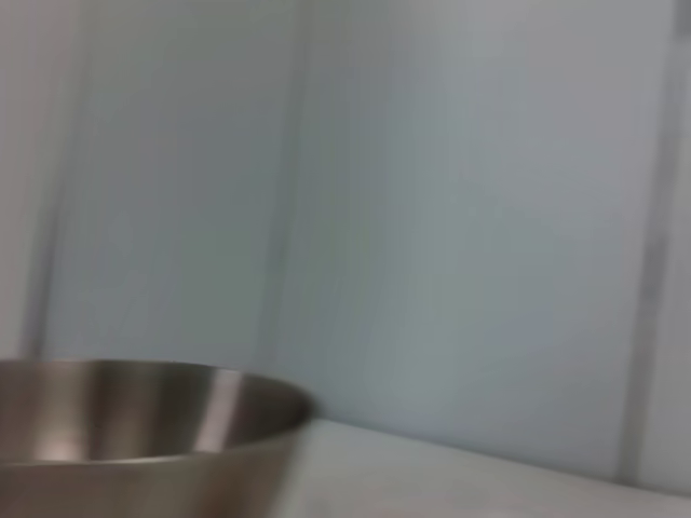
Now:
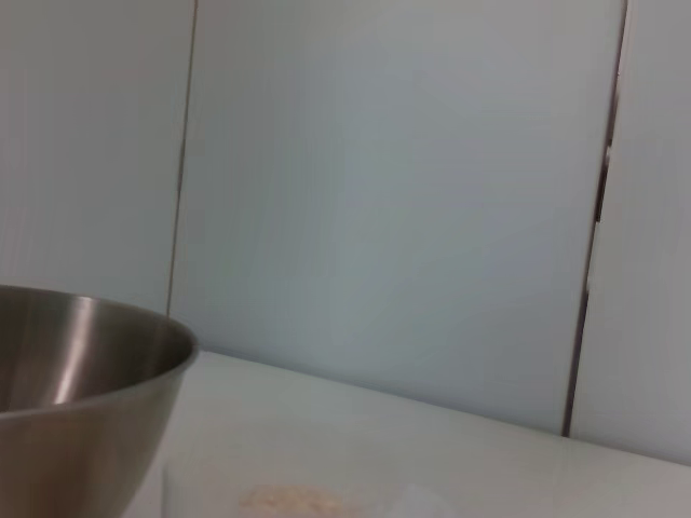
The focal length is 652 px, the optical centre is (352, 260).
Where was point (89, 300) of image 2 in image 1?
[233, 372]
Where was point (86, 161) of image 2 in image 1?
[196, 248]
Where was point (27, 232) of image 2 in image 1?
[144, 311]
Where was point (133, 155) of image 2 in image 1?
[236, 242]
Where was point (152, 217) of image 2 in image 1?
[254, 294]
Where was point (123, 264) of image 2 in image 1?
[228, 337]
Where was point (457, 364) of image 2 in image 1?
[536, 422]
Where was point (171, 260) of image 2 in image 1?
[270, 332]
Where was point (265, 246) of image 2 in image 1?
[354, 317]
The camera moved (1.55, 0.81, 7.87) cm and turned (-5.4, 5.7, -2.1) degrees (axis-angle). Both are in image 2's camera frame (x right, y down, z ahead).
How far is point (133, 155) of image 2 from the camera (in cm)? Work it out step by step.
Same point in image 1: (236, 242)
Lens distortion: small
Without the rotation = (236, 242) rotated by (5.4, -5.7, 2.1) degrees = (168, 173)
Parallax in x = 168 - 133 = 35 px
Pixels from centre = 168 - 352 = -184 px
Depth = (focal length × move right - pixels from centre × move ahead) / parallax = (652 × 1.55 - (-184) × 7.87) / 35 = (1010.6 - (-1448.08)) / 35 = 2458.68 / 35 = 70.2 cm
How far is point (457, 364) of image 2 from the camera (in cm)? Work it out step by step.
Same point in image 1: (536, 422)
Lens distortion: small
Without the rotation = (536, 422) rotated by (5.4, -5.7, 2.1) degrees = (460, 360)
Parallax in y = 360 - 364 = -4 px, too small to triangulate
Estimated depth ≈ 56.5 cm
